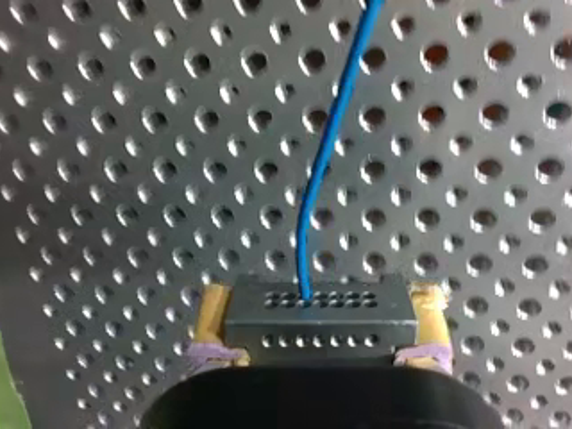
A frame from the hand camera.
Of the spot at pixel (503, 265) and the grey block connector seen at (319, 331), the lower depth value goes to the grey block connector seen at (319, 331).
